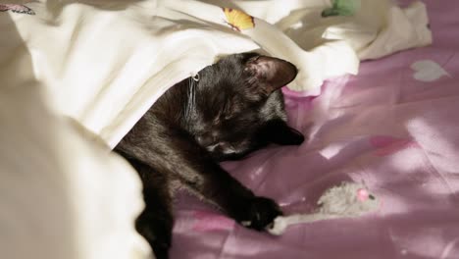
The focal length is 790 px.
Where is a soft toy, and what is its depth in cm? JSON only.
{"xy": [332, 206], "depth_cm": 86.2}
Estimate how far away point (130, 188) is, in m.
0.83
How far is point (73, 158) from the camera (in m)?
0.79
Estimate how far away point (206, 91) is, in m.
0.98
